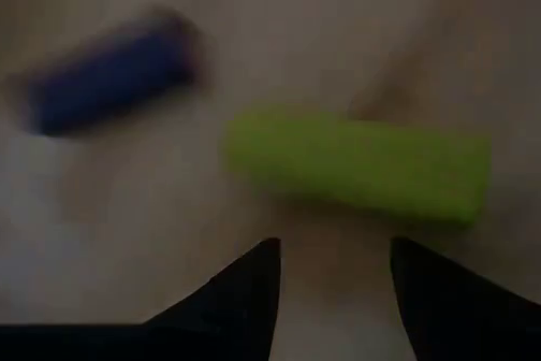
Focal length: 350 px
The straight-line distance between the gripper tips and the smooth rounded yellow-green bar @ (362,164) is 30 millimeters.
